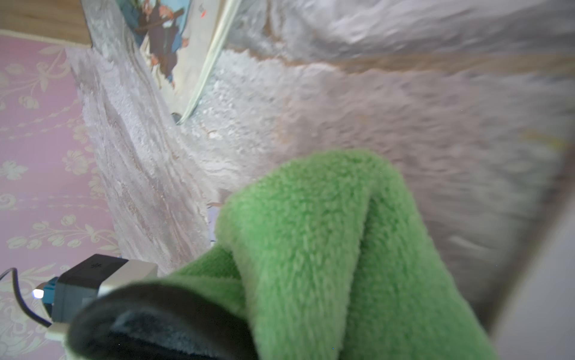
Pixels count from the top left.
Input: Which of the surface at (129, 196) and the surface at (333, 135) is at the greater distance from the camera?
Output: surface at (129, 196)
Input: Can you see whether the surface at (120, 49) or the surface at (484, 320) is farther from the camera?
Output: surface at (120, 49)
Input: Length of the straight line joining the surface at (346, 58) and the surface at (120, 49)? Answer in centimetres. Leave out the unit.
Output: 24.4
